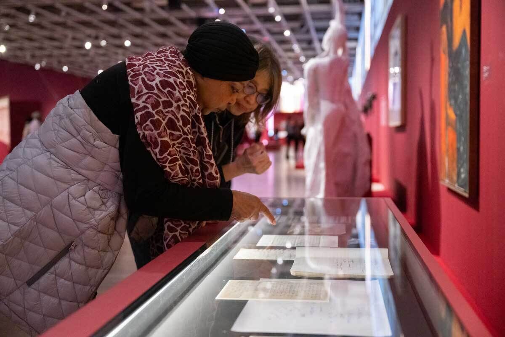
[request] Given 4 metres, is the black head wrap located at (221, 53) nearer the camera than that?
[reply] Yes
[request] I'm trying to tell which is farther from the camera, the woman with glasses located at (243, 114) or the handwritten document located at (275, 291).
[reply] The woman with glasses
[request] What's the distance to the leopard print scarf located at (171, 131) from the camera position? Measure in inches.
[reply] ~90.9 inches
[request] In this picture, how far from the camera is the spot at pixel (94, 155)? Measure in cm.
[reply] ~231.6 centimetres
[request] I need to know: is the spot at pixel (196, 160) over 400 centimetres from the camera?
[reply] No
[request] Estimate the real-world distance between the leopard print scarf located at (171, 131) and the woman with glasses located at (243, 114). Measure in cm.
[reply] ~74.8 centimetres
